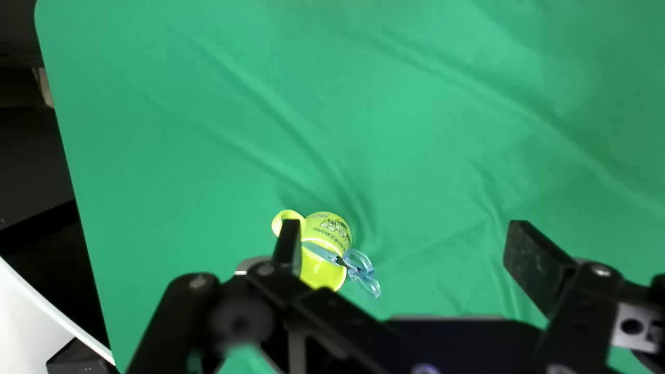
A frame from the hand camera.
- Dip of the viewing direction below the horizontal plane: 71°
